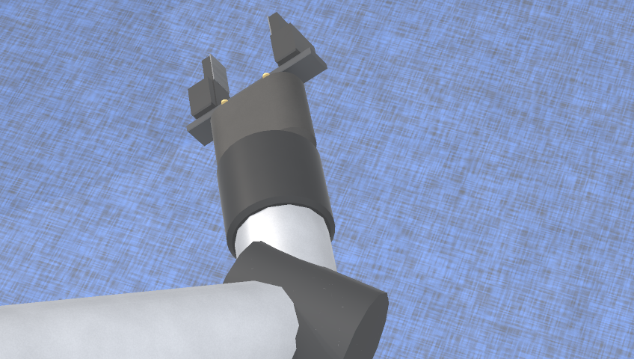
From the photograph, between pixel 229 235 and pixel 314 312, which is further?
pixel 229 235

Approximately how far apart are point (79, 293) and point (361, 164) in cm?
47.6

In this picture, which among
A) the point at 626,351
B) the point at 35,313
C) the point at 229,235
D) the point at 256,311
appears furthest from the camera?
the point at 626,351

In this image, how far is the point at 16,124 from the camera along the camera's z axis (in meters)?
2.561

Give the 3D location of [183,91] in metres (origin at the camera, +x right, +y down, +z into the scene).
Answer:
(-0.213, -0.140, 2.602)

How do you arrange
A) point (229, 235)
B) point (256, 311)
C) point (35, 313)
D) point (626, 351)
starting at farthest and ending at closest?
point (626, 351) → point (229, 235) → point (256, 311) → point (35, 313)

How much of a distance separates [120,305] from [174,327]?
3.1 centimetres

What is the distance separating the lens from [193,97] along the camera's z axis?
1.092 meters

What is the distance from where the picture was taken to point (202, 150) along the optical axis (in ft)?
8.297

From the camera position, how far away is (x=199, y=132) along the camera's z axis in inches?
42.74

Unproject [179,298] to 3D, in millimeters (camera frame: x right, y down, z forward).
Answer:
(-73, 62, 859)

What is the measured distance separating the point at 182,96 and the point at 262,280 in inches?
67.11

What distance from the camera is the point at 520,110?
2578mm

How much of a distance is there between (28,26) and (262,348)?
1.891m

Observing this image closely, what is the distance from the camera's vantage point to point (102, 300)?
83.4 cm

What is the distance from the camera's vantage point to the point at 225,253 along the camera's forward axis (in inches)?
94.98

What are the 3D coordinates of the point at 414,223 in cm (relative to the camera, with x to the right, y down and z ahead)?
(14.6, 6.6, 244.5)

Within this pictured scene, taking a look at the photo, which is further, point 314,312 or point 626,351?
point 626,351

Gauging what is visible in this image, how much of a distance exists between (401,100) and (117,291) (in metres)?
0.558

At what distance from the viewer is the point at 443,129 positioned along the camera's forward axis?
2555 millimetres

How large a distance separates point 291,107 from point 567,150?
155.3 centimetres

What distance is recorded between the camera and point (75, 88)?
2606 mm

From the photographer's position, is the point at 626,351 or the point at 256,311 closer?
the point at 256,311
